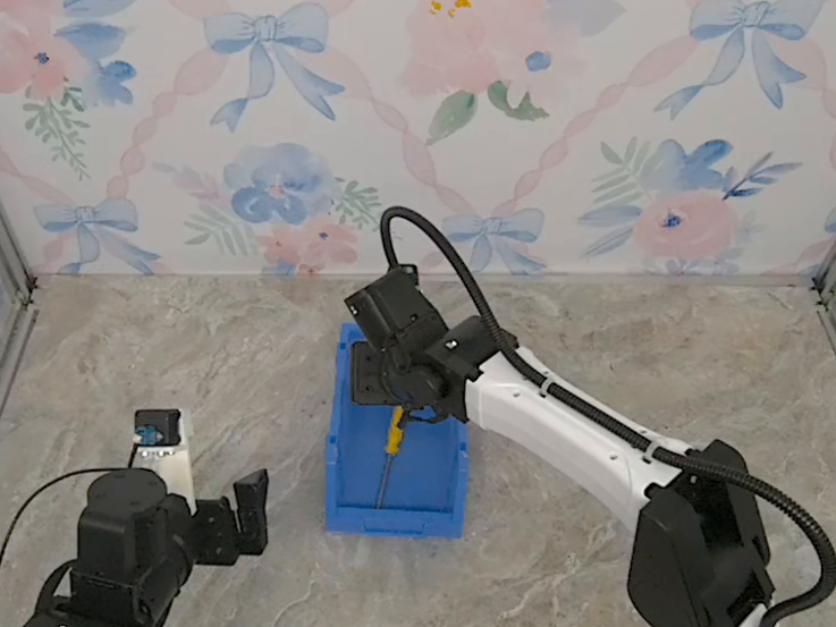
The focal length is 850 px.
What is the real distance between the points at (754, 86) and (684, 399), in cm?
39.1
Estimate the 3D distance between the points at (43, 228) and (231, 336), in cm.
31.1
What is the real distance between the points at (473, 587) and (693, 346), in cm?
47.6
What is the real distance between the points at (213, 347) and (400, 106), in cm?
40.4
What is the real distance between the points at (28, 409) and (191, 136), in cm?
40.8
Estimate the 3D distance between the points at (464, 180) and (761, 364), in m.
0.466
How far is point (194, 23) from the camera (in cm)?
96.3
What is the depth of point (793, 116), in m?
1.048
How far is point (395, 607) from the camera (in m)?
0.921
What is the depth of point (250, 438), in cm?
105.8
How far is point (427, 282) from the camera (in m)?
1.225
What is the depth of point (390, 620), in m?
0.911
